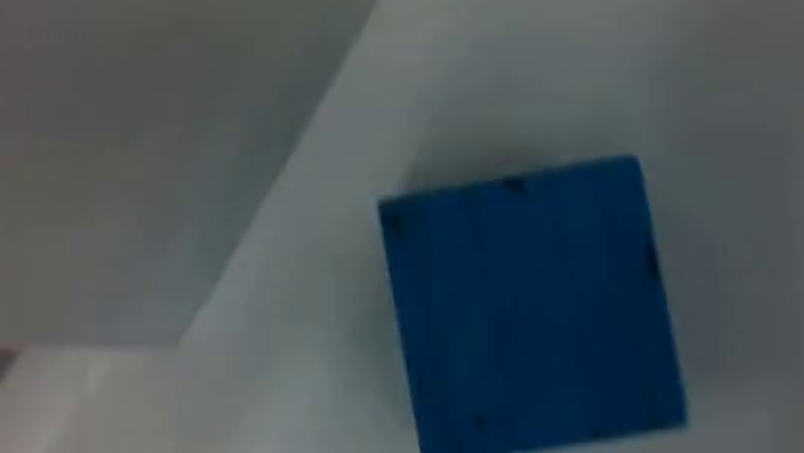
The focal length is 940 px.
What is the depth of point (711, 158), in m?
0.224
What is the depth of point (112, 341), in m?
0.186
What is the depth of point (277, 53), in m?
0.184
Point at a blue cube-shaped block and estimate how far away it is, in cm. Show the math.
Position in the image: (531, 305)
Edges: (508, 177), (556, 445)
Size in pixels = √((556 - 508)² + (445 - 177)²) = 272 px
Physical size ≈ 5.0 cm
Distance = focal length · physical size / size in pixels = 940 · 5.0 / 272 = 17.3 cm
